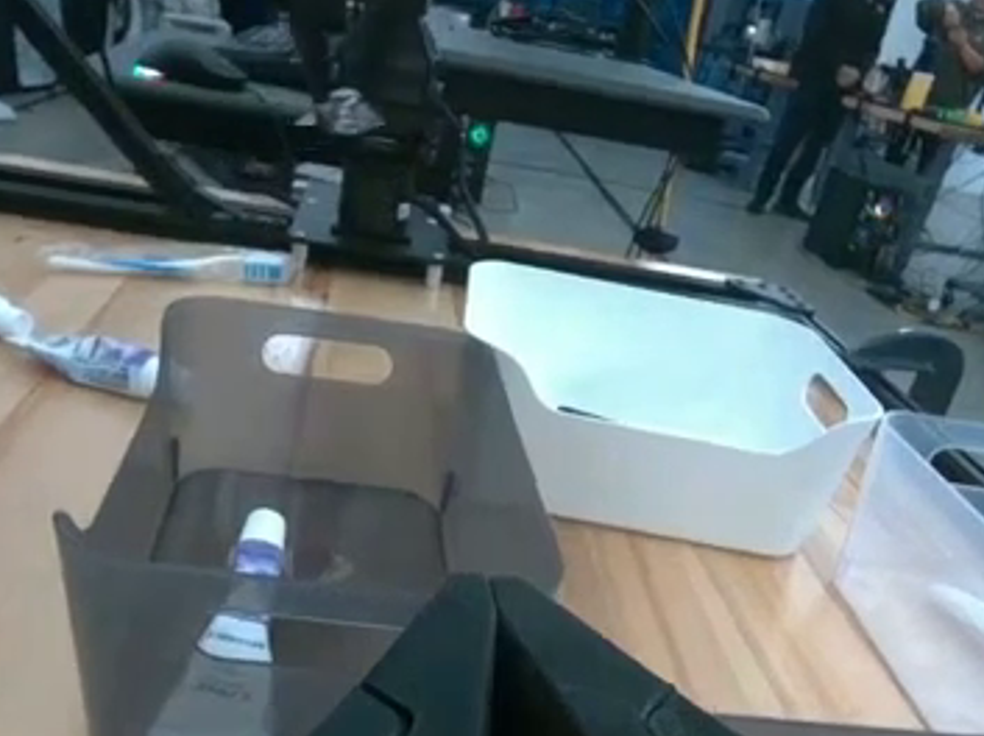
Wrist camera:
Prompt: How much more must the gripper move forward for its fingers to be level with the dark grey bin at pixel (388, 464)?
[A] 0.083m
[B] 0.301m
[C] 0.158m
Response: [B] 0.301m

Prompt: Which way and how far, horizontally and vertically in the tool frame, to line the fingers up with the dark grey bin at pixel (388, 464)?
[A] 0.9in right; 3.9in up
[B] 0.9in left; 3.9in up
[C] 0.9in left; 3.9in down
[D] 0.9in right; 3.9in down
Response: [C] 0.9in left; 3.9in down

